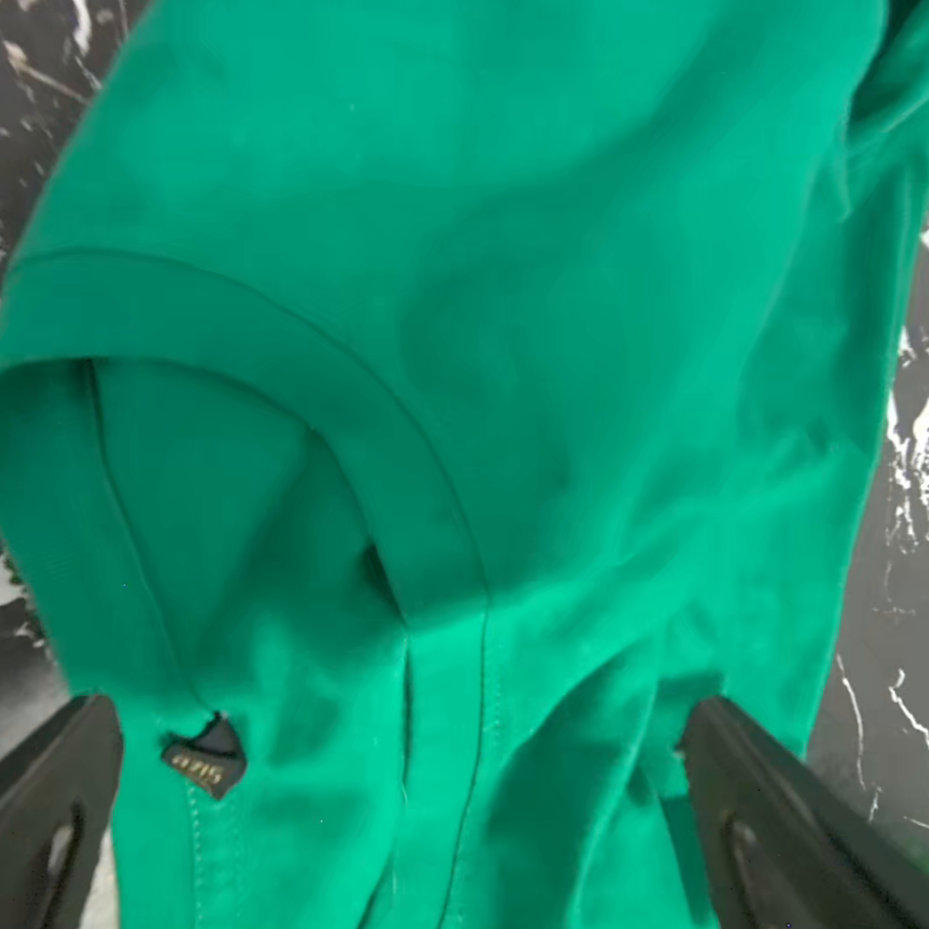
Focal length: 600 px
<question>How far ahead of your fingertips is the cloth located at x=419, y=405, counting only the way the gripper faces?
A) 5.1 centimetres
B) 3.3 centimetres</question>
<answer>A</answer>
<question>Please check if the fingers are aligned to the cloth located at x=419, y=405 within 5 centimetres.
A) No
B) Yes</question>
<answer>B</answer>
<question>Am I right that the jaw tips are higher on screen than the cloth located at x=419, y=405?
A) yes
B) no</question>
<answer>B</answer>
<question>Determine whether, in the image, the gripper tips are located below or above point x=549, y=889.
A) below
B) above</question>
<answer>B</answer>
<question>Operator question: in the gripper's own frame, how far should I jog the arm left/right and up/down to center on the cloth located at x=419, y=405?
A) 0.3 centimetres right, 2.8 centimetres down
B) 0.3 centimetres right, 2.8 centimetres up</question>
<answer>B</answer>
